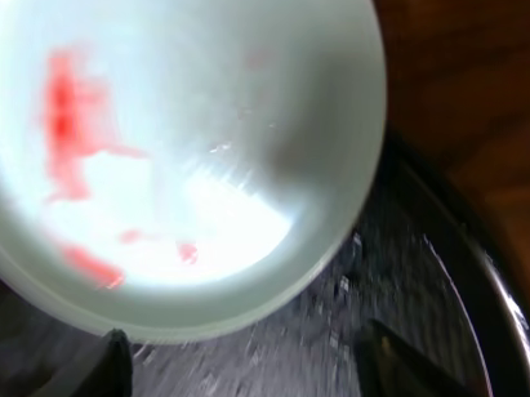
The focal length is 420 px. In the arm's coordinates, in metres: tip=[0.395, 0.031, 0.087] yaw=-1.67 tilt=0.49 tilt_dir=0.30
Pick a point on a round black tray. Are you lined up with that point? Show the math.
Round black tray: at (445, 272)
Going straight down, the gripper lands at: (272, 296)
Offset right in the picture ≈ 0.067 m
Offset up in the picture ≈ 0.010 m
Picture right, in the arm's axes = (cos(yaw), sin(yaw)) = (cos(-1.67), sin(-1.67)) = (-0.099, -0.995)
Picture up, in the arm's axes = (-sin(yaw), cos(yaw)) = (0.995, -0.099)
Move = offset right × picture right + offset up × picture up = 0.067 × (-0.099, -0.995) + 0.010 × (0.995, -0.099) = (0.003, -0.068) m
New position = tip + move = (0.395, 0.031) + (0.003, -0.068) = (0.398, -0.037) m
Length of the move = √(0.003² + (-0.068)²) = 0.068 m
Lined up (within 0.02 m)? 0.068 ≥ 0.02, so no
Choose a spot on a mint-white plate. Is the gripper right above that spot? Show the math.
Mint-white plate: at (147, 143)
Going straight down, the gripper lands at: (272, 296)
Offset right in the picture ≈ -0.055 m
Offset up in the picture ≈ 0.064 m
Picture right, in the arm's axes = (cos(yaw), sin(yaw)) = (cos(-1.67), sin(-1.67)) = (-0.099, -0.995)
Picture up, in the arm's axes = (-sin(yaw), cos(yaw)) = (0.995, -0.099)
Move = offset right × picture right + offset up × picture up = -0.055 × (-0.099, -0.995) + 0.064 × (0.995, -0.099) = (0.069, 0.048) m
New position = tip + move = (0.395, 0.031) + (0.069, 0.048) = (0.464, 0.079) m
Length of the move = √(0.069² + 0.048²) = 0.084 m
Lined up (within 0.02 m)? 0.084 ≥ 0.02, so no
